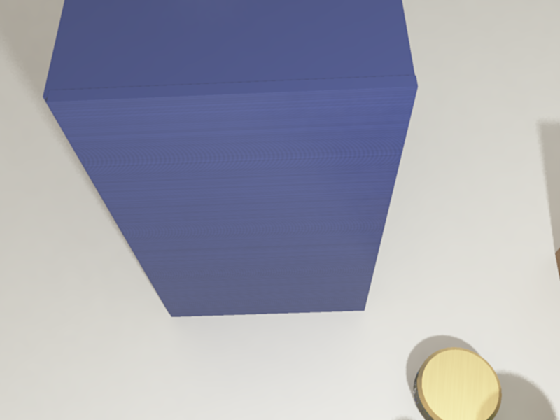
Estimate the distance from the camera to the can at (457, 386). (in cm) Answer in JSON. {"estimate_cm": 61.4}
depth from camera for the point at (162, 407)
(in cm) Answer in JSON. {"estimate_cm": 65.0}
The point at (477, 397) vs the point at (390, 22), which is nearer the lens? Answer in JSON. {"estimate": "point at (390, 22)"}
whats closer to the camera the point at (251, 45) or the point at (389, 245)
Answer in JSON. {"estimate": "point at (251, 45)"}
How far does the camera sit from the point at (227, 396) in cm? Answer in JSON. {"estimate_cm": 65.3}
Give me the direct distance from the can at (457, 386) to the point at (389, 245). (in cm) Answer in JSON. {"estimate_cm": 18.8}
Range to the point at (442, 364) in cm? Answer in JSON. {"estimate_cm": 62.6}
